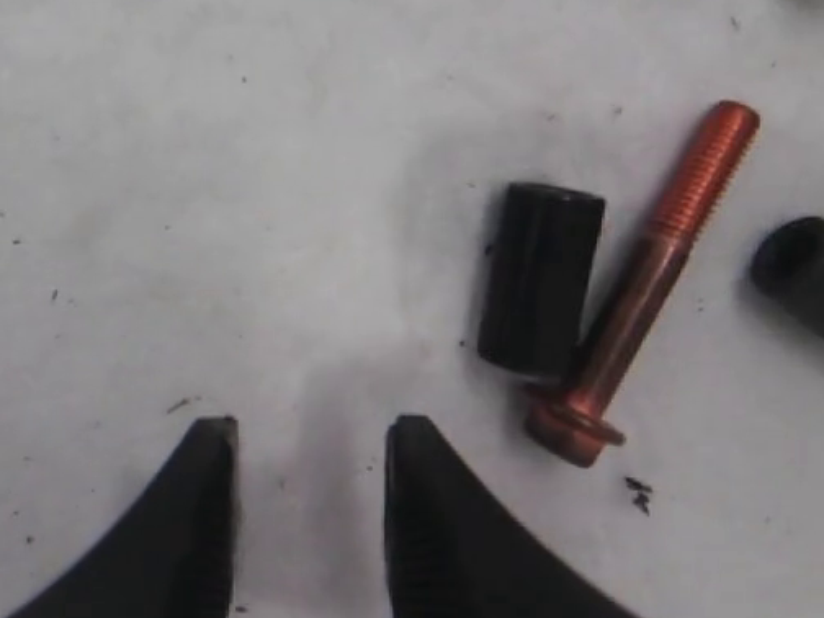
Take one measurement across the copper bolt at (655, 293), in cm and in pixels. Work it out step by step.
Physical span ≈ 7.5 cm
Edges: (559, 453), (758, 124)
Span in the image = √((758 - 559)² + (453 - 124)²) = 385 px
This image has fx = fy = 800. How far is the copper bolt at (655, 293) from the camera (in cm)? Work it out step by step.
Depth = focal length · physical span / span in the image = 800 · 7.5 / 385 = 15.6 cm
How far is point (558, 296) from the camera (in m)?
0.157
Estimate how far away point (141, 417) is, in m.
0.171
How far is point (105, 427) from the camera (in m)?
0.171
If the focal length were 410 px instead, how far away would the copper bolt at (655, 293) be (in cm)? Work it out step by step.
Depth = focal length · physical span / span in the image = 410 · 7.5 / 385 = 8.0 cm
